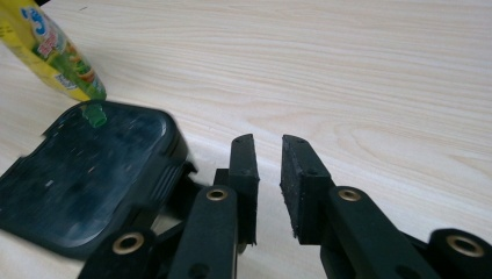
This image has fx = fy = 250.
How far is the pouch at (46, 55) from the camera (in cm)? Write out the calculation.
True size: about 4.4 cm
Edge pixels: (32, 70), (65, 36)
Size in pixels = sqrt((65 - 32)^2 + (70 - 36)^2) = 47 px
Depth = focal length * true size / size in pixels = 250 * 4.4 / 47 = 23.4 cm
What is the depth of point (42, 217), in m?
0.108
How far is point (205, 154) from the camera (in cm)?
21.6
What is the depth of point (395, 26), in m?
0.281
